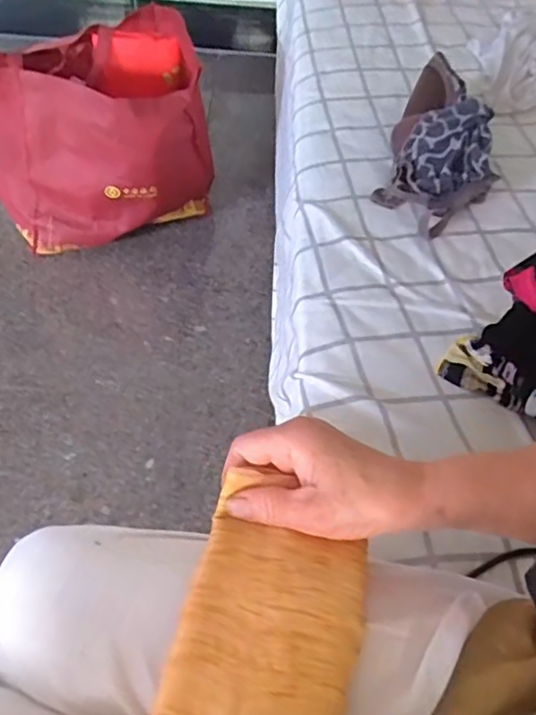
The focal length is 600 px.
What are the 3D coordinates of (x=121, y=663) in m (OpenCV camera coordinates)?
(-0.078, 0.162, 0.326)

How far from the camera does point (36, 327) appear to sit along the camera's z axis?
1070 mm

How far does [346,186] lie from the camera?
2.325 ft

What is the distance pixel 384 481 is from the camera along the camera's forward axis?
33.6cm

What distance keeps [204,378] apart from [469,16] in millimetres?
767

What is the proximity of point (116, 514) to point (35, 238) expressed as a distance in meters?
0.604

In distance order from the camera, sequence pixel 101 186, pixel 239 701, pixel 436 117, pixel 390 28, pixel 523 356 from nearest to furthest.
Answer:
pixel 239 701 < pixel 523 356 < pixel 436 117 < pixel 390 28 < pixel 101 186

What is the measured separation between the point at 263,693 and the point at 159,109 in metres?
0.949

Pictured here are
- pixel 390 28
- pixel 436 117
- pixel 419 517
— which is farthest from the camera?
pixel 390 28

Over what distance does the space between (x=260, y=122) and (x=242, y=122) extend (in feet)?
0.145

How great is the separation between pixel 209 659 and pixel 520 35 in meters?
0.987

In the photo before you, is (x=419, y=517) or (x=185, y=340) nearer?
(x=419, y=517)

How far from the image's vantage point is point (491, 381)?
54.2 centimetres

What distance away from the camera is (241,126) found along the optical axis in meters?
1.407

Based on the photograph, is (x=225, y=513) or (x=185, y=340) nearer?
(x=225, y=513)

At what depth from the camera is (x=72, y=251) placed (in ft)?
3.880

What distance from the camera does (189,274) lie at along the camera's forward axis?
1170mm

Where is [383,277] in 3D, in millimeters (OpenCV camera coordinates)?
(120, -84, 622)

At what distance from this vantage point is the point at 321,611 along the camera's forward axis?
0.315 meters

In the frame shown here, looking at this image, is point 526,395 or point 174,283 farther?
point 174,283

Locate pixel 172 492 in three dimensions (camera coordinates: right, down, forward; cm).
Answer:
(-14.1, 19.7, 88.9)

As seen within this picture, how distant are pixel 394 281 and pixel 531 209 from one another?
0.723 feet

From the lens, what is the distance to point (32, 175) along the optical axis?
109.8 cm
